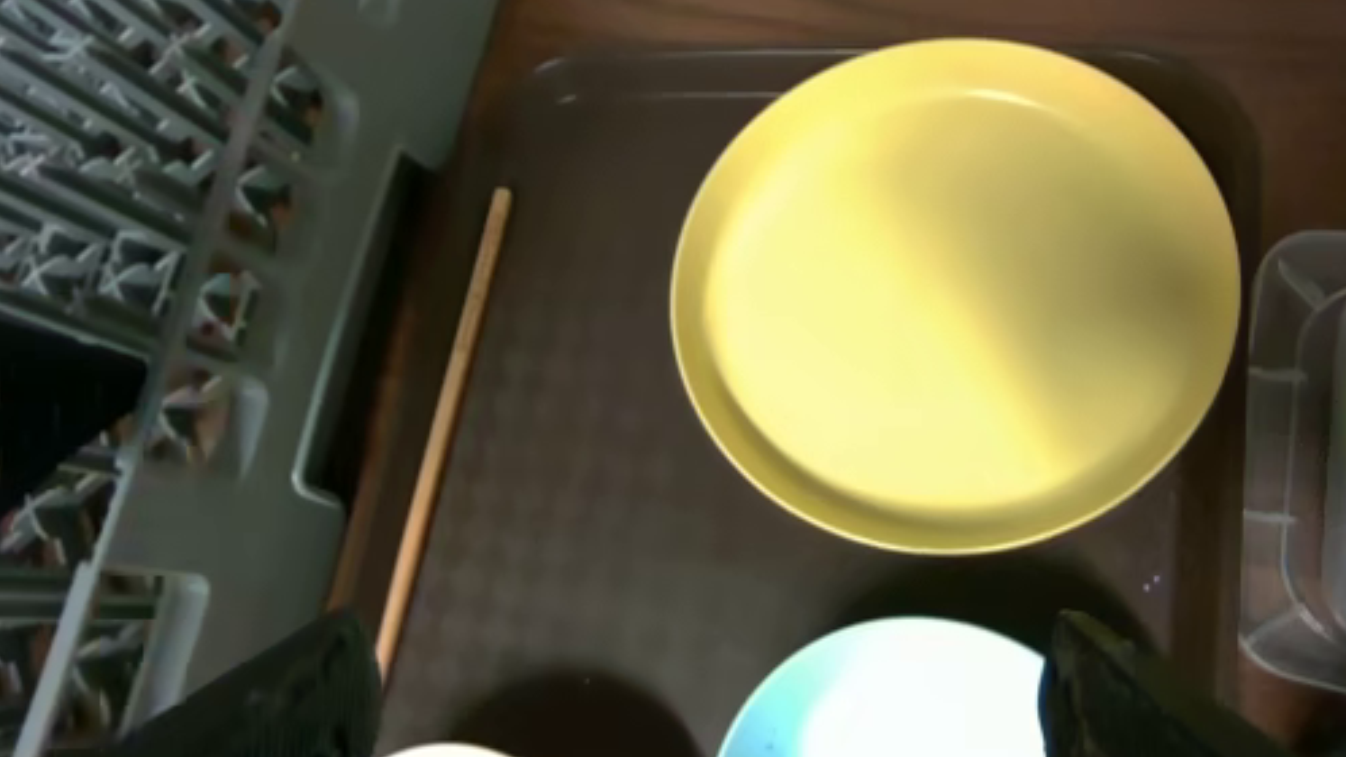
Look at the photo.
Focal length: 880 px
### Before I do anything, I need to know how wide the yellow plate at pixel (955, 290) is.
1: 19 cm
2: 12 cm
1

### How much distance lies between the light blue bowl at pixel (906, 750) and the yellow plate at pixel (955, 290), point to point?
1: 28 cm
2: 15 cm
2

